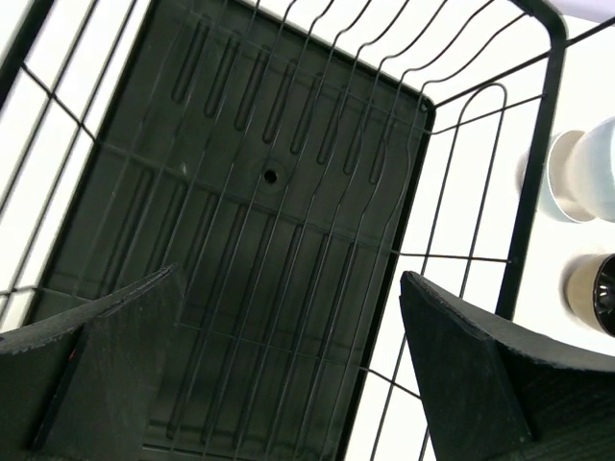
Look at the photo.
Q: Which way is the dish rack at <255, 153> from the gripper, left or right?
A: left
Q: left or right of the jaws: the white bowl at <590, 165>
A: right
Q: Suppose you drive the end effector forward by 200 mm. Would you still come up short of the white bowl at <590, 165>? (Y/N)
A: Y
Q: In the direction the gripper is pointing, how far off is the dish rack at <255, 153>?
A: ~20.9 cm
